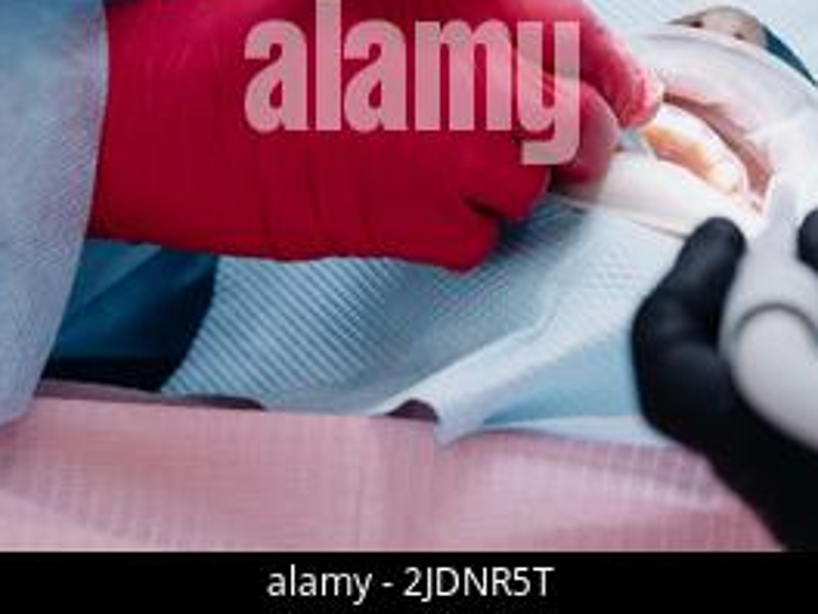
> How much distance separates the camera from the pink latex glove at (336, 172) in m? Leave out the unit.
0.836
